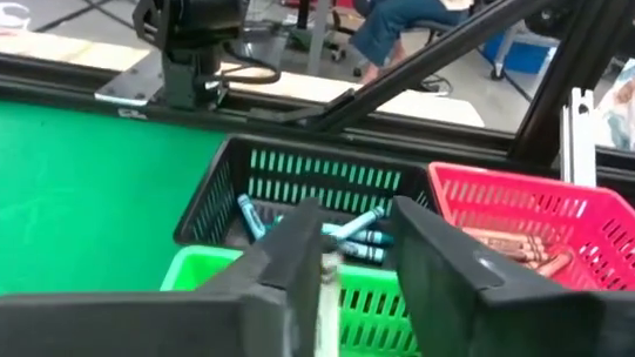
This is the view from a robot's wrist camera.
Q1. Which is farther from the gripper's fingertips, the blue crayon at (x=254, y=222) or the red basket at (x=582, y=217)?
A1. red basket

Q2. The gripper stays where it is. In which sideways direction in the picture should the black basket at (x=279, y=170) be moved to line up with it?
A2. right

